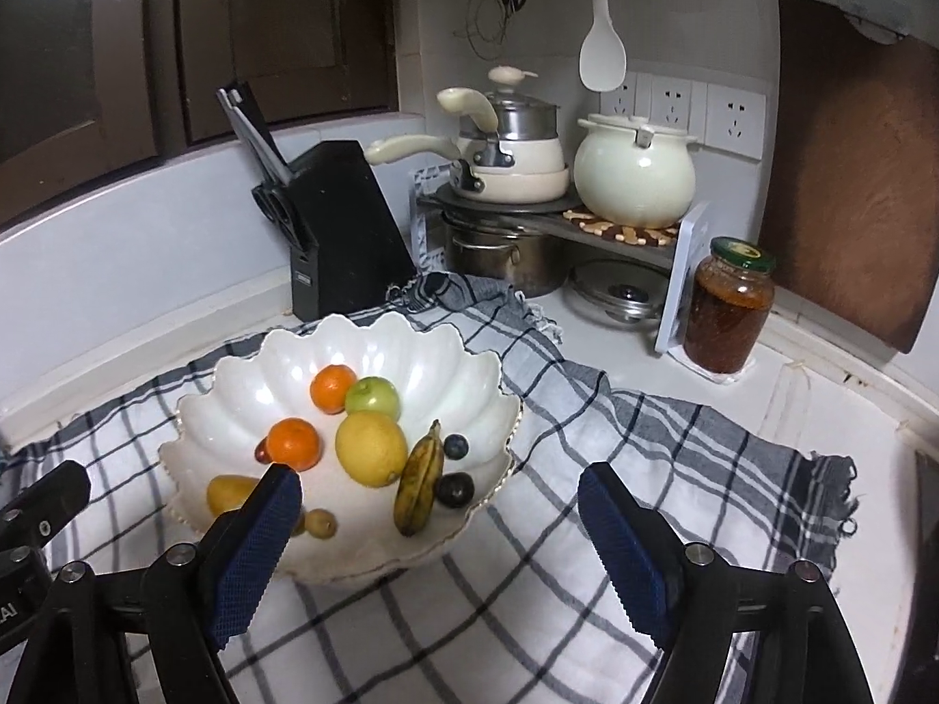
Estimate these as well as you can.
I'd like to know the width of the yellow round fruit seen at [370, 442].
about 0.055 m

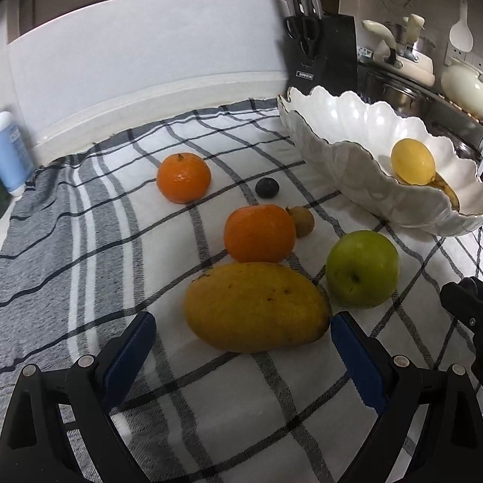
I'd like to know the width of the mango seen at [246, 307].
about 0.046 m

